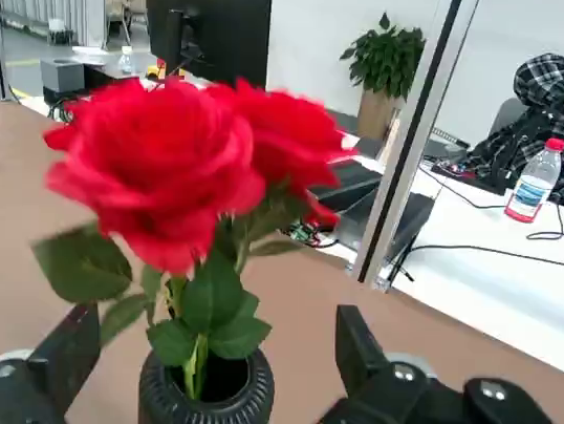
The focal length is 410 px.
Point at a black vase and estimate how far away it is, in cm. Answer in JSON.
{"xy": [238, 387], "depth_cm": 25.3}
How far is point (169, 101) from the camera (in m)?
0.194
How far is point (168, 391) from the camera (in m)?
0.233
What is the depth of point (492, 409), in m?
0.083
